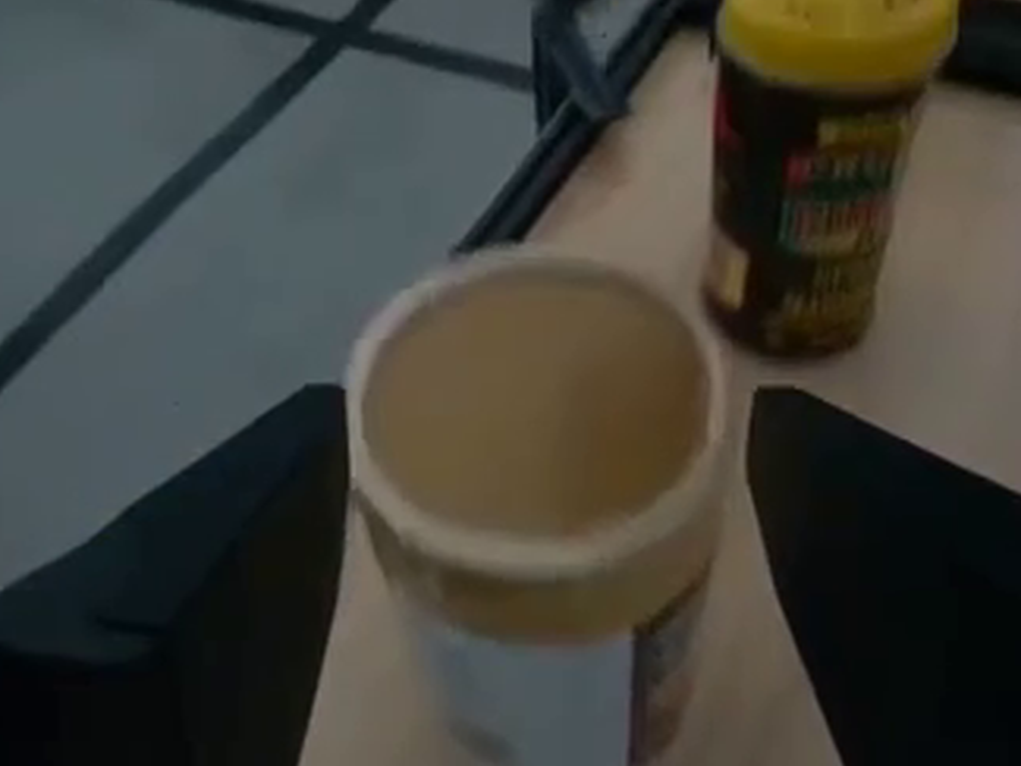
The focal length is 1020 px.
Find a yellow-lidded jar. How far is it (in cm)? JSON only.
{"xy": [837, 29], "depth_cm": 21.2}
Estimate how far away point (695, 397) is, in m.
0.158
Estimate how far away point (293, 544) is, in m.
0.082
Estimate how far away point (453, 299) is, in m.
0.168
